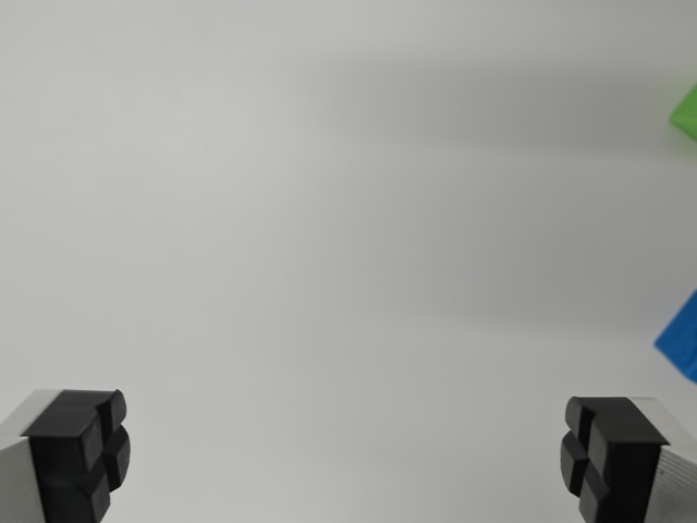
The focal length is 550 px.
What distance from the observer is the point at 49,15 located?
38.2cm

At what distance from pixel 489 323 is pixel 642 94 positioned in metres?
0.19

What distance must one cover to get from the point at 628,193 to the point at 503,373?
6.52 inches

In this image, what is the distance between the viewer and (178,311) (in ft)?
1.45

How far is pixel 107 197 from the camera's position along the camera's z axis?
1.371ft

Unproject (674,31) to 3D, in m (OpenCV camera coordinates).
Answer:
(0.210, -0.154, 0.367)

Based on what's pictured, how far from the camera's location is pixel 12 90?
1.306 feet

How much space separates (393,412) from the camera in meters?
0.46

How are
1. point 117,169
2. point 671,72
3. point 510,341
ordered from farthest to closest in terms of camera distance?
point 510,341, point 117,169, point 671,72

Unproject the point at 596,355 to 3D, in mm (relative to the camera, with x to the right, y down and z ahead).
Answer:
(189, 73, 438)

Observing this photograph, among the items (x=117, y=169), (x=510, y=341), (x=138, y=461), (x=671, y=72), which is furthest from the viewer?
(x=138, y=461)

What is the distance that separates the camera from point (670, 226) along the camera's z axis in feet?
1.33

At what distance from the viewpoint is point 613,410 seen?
0.11 m

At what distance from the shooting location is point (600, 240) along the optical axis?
1.346ft

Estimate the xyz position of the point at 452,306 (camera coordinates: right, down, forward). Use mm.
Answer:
(75, 34, 431)

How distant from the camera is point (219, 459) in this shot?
1.586ft

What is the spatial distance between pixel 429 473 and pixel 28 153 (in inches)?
16.07

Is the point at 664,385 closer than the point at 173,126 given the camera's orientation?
No

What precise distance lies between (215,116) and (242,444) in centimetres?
27.4

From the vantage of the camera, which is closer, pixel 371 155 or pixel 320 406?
pixel 371 155

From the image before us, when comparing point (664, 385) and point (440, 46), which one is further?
point (664, 385)

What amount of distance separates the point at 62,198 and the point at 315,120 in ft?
0.66

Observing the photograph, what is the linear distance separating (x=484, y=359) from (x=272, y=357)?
0.17 meters
